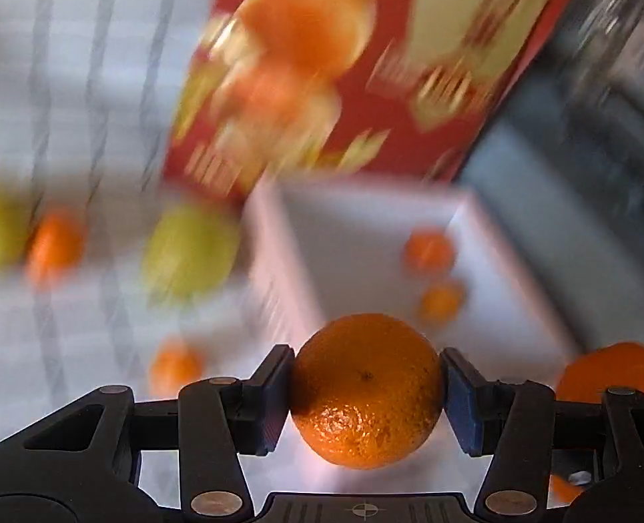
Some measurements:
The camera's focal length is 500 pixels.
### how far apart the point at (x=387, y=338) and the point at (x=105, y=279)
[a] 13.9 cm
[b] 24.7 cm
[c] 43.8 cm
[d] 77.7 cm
[b]

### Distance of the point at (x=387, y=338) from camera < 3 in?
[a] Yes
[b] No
[b]

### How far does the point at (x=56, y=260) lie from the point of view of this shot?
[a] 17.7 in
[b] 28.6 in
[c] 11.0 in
[c]

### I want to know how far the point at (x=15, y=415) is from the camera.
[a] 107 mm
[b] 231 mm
[b]

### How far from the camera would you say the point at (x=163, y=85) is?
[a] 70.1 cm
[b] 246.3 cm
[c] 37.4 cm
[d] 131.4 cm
[c]

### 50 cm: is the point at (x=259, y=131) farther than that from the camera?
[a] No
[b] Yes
[a]

